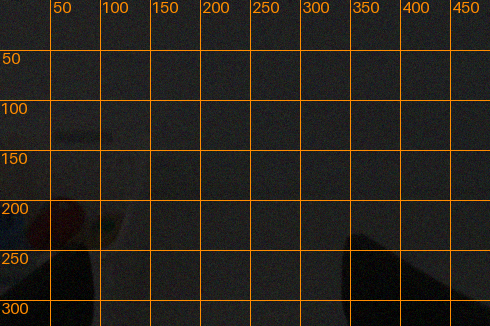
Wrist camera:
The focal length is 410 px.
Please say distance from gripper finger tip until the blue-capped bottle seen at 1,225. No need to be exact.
24 centimetres
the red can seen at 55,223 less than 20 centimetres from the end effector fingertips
no
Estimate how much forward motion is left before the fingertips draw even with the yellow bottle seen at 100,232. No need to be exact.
31 centimetres
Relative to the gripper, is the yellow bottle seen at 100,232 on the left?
yes
